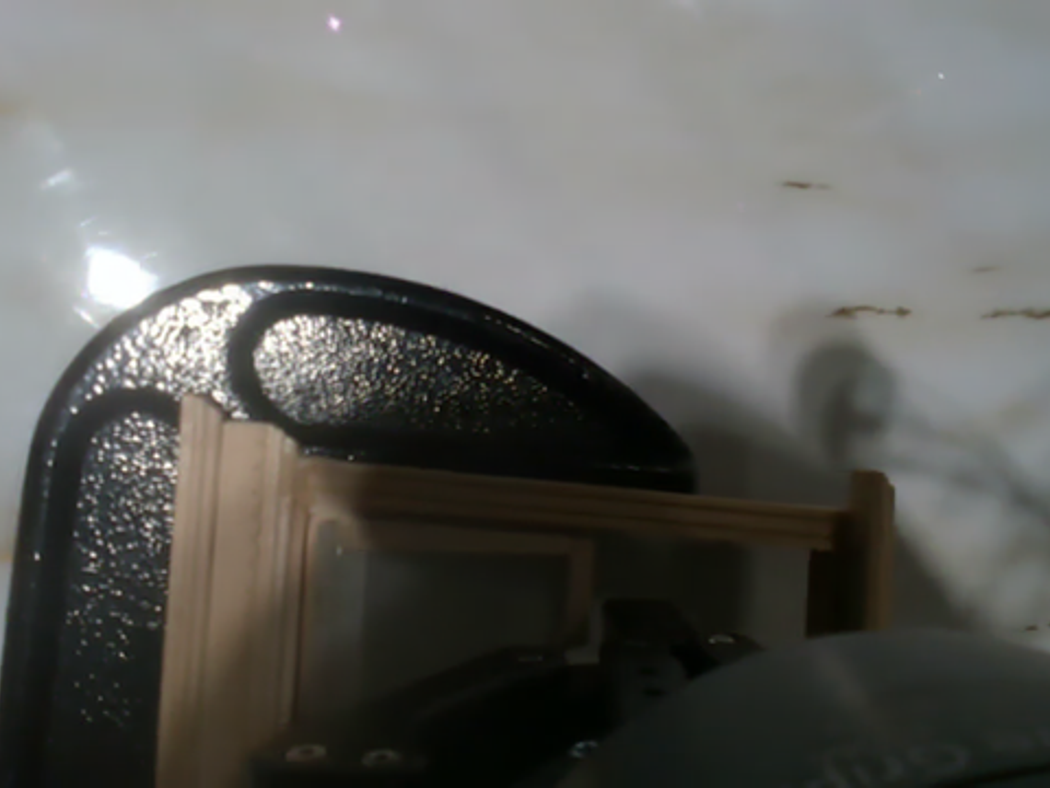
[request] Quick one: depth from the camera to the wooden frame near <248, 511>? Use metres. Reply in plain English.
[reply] Somewhere near 0.19 metres.
